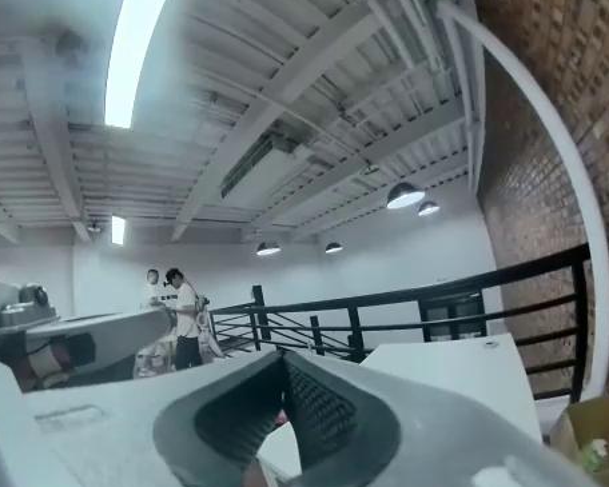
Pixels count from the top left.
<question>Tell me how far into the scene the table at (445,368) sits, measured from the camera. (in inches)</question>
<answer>about 22.2 in</answer>
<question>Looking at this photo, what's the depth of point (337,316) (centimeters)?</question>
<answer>about 616.5 cm</answer>
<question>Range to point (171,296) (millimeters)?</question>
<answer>about 3760 mm</answer>
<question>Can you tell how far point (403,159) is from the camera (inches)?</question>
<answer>about 144.8 in</answer>
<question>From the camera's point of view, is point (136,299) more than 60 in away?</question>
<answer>yes</answer>
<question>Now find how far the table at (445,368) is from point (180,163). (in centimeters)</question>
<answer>about 323.3 cm</answer>
